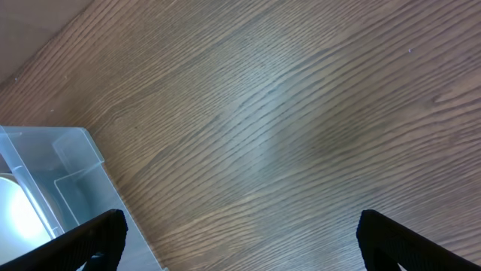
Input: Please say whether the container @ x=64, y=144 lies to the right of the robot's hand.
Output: No.
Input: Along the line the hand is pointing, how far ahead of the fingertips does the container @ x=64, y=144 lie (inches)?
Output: 11.5 in.
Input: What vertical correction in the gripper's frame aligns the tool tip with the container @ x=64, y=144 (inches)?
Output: Down: 4.5 in.
